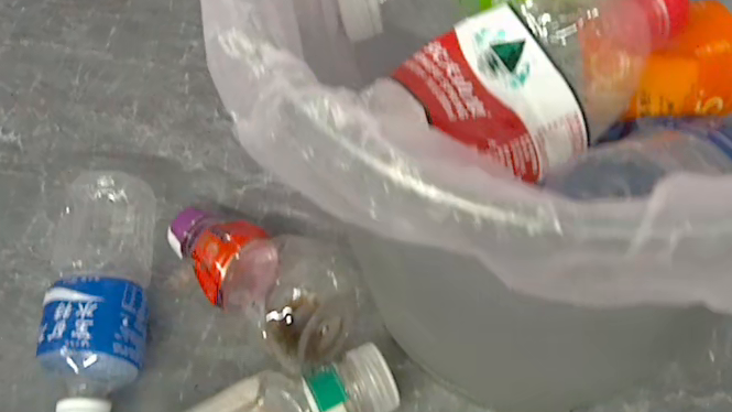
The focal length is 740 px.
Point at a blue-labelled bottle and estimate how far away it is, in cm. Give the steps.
Location: (89, 346)
Endpoints: (42, 302), (146, 315)
Size in the image = √((146 − 42)² + (315 − 302)²) = 105 px
True size ≈ 6.4 cm
Distance from the camera = focal length × true size / size in the image = 740 × 6.4 / 105 = 45.1 cm
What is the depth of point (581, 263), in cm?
20.9
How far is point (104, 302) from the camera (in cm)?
45.8
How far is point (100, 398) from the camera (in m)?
0.45
